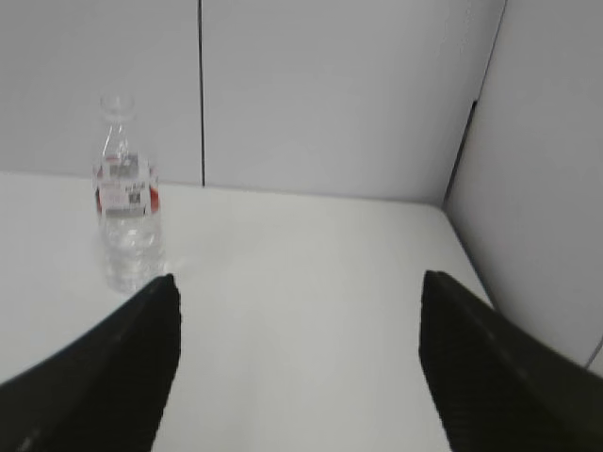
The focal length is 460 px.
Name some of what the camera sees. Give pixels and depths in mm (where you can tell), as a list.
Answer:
- water bottle (127, 213)
- grey wall panels (320, 93): 671 mm

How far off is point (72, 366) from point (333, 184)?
68.3 centimetres

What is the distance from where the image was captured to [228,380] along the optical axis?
0.394 m

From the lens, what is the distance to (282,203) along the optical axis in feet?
2.108

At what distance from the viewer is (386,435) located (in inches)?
14.43

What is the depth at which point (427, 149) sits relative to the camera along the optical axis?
0.734 meters

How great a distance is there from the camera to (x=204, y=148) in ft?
2.338

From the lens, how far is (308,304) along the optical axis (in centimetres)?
48.1

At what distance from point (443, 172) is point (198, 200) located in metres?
0.397

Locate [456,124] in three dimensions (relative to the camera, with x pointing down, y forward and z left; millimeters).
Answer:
(-130, 717, -236)

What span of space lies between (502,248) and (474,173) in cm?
14.4

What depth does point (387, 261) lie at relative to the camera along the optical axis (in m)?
0.559

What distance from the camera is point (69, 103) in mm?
664

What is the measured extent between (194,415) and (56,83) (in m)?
0.510

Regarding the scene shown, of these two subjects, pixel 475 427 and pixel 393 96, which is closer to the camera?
pixel 475 427

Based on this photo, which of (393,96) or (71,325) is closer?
(71,325)

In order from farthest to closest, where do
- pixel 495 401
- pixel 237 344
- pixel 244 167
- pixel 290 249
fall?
pixel 244 167
pixel 290 249
pixel 237 344
pixel 495 401

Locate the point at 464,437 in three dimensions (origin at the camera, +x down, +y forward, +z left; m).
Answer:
(0.046, 0.093, -0.032)
